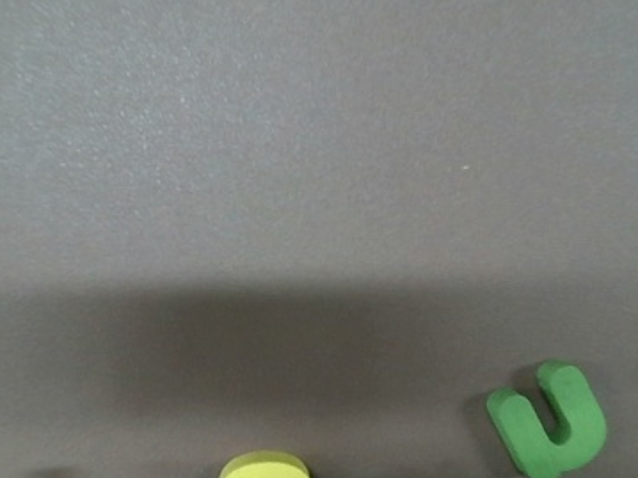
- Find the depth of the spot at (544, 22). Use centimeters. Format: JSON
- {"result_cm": 17.2}
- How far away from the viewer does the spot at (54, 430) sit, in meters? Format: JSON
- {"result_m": 0.160}
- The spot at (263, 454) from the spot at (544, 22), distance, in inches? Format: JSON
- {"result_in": 4.9}
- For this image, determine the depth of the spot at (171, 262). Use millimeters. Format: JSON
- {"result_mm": 162}
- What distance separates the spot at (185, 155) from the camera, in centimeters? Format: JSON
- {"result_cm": 16.1}
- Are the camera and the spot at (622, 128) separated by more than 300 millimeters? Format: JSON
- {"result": false}
